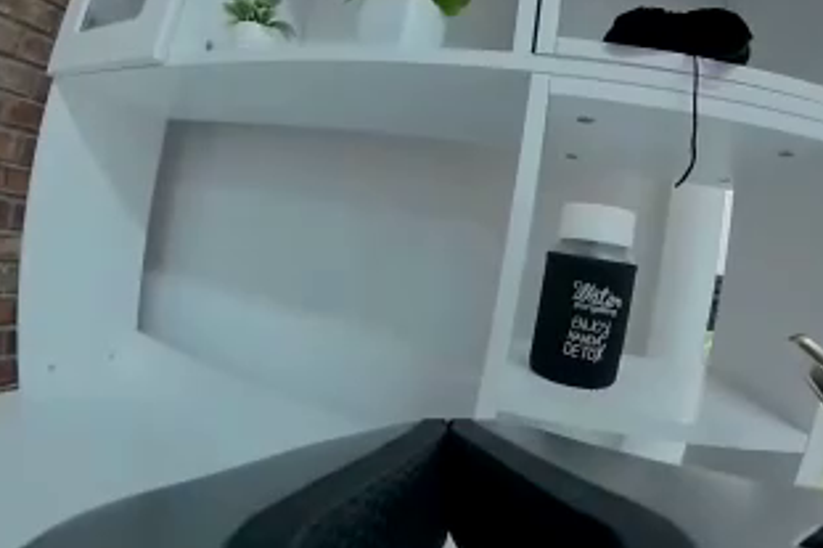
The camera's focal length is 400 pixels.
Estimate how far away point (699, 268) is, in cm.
50.7
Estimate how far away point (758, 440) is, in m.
0.226
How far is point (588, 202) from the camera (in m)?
0.540
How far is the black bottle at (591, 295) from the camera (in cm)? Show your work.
Actual span ≈ 7.5 cm
Endpoints: (543, 287), (632, 303)
Apparent span = √((632 - 543)² + (303 - 287)²) = 90 px
Distance from the camera = focal length · actual span / apparent span = 400 · 7.5 / 90 = 33.3 cm
